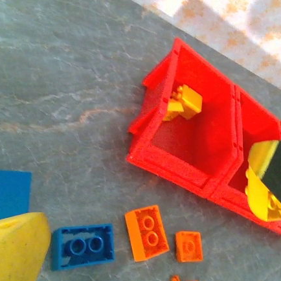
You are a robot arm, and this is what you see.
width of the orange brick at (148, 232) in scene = 4 cm
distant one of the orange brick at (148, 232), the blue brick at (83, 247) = the orange brick
